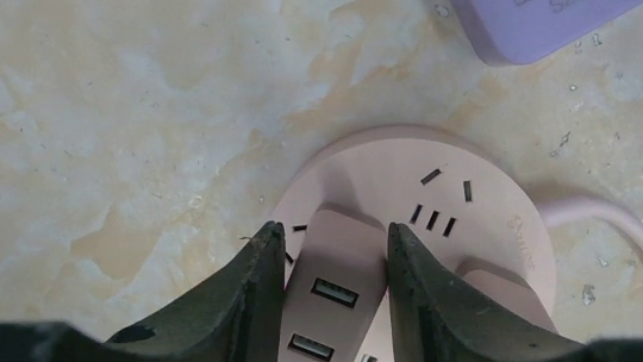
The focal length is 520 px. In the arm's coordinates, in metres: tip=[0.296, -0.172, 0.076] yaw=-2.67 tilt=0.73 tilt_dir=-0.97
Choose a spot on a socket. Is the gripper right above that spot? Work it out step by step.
Socket: at (404, 175)
Spot straight below the gripper: (336, 237)
Error right in the image ≈ 0.020 m
Error up in the image ≈ 0.012 m
Image right, in the arm's axes = (cos(yaw), sin(yaw)) = (cos(-2.67), sin(-2.67)) = (-0.891, -0.454)
Image up, in the arm's axes = (-sin(yaw), cos(yaw)) = (0.454, -0.891)
Move = error right × image right + error up × image up = 0.020 × (-0.891, -0.454) + 0.012 × (0.454, -0.891) = (-0.012, -0.020) m
New position = tip + move = (0.296, -0.172) + (-0.012, -0.020) = (0.284, -0.192) m
Distance to move = √((-0.012)² + (-0.020)²) = 0.023 m
Lined up (within 0.02 m)? 0.023 ≥ 0.02, so no
